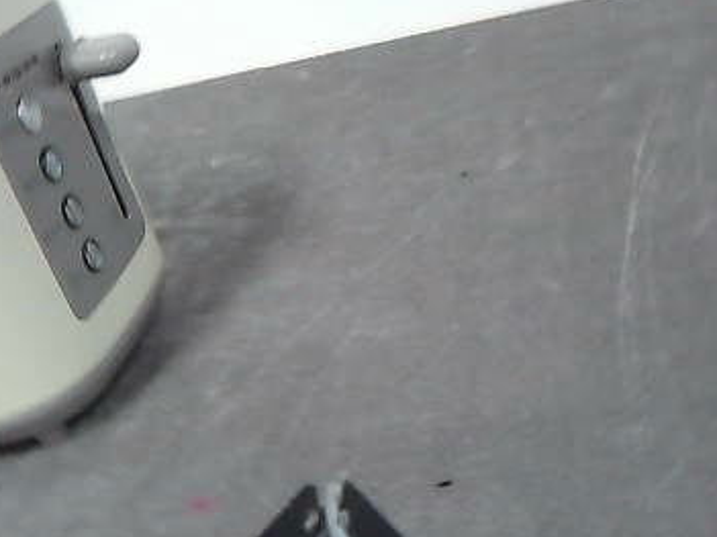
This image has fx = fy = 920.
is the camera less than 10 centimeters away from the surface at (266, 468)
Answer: no
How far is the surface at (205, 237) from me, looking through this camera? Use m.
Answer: 0.527 meters
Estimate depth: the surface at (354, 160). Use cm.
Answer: 57.1 centimeters
